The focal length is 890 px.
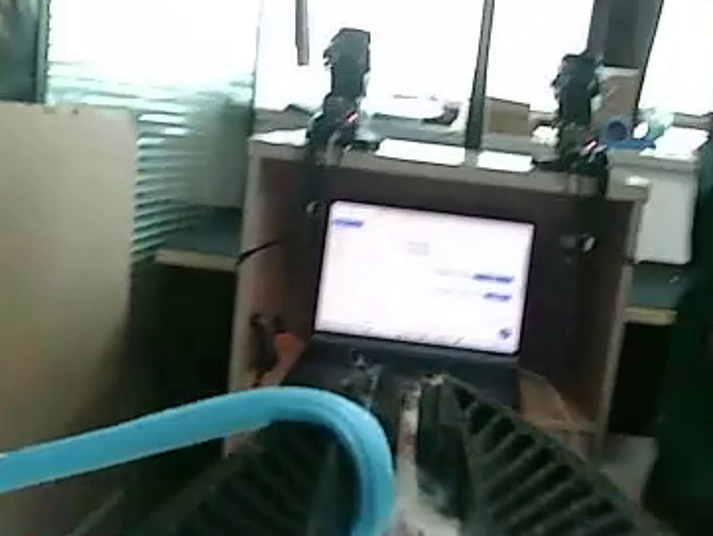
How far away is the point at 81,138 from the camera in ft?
5.789

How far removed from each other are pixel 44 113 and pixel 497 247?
2.801ft

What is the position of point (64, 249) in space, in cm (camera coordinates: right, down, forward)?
(-54.4, -3.5, 175.8)

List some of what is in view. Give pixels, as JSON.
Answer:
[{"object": "cord", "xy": [115, 452]}]

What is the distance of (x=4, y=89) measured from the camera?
1.541m

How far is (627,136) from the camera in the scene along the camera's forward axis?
2.455 meters

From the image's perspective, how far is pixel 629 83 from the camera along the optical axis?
246.0 centimetres

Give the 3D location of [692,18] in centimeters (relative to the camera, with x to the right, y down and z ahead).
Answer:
(94.5, -70.6, 241.8)

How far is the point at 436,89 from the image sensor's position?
2.668 metres

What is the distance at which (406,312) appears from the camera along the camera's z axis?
1.734 metres

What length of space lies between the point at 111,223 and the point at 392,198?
58.4cm

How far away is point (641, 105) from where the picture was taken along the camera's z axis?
2.479 metres

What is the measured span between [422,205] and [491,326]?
0.904ft

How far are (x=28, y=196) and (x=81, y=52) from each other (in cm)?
30.5

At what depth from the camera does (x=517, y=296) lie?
1.744 meters
